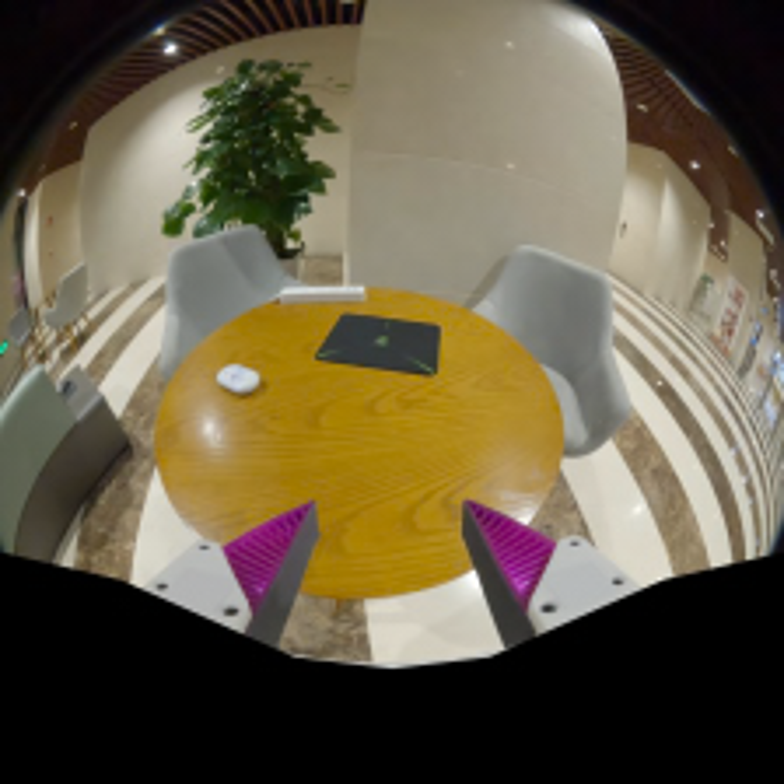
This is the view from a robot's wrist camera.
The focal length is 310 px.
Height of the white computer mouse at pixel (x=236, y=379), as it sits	24mm.
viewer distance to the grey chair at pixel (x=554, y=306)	1142mm.
